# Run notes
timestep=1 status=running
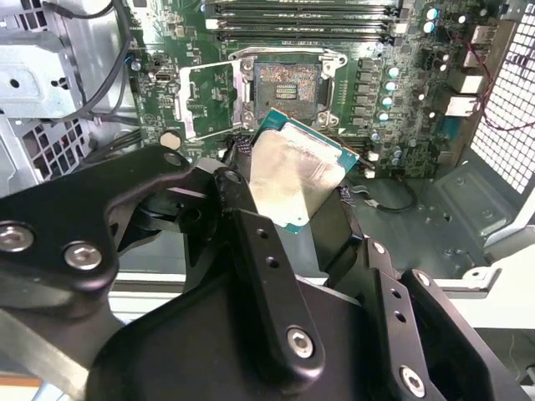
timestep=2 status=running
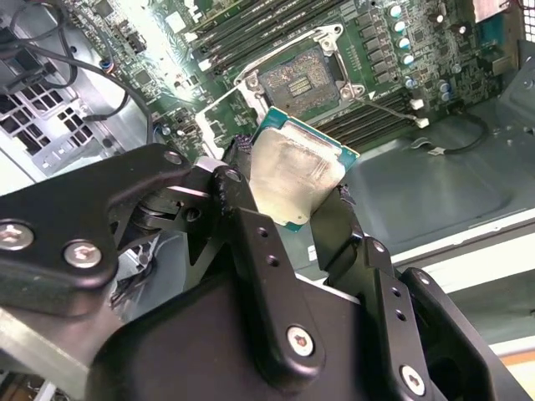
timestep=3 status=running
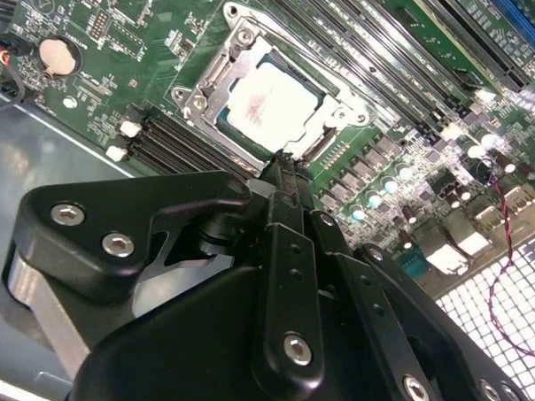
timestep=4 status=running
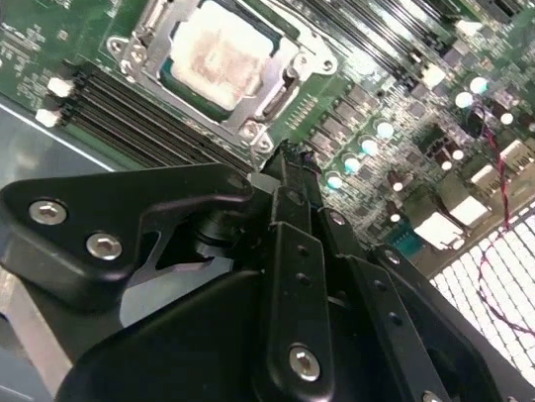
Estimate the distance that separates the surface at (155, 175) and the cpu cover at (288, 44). approx. 122 mm
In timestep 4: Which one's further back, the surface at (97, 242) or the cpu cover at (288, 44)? the cpu cover at (288, 44)
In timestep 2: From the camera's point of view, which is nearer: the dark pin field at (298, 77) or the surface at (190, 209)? the surface at (190, 209)
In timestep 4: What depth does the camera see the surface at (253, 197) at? approx. 118 mm
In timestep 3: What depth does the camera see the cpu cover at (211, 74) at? approx. 194 mm
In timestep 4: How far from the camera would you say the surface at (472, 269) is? approx. 204 mm
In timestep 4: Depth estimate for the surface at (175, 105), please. approx. 214 mm
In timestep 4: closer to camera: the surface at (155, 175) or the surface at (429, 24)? the surface at (155, 175)
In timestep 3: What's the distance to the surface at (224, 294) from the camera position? approx. 76 mm
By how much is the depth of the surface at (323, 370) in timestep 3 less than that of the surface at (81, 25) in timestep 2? 210 mm
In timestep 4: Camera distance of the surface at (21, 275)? approx. 68 mm
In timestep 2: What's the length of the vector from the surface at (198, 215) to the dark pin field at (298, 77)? approx. 220 mm
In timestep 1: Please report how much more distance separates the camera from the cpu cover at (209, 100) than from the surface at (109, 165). approx. 223 mm
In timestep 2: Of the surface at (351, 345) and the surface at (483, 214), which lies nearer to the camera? the surface at (351, 345)
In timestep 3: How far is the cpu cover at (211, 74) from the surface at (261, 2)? approx. 45 mm
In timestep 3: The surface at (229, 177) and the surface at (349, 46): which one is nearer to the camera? the surface at (229, 177)
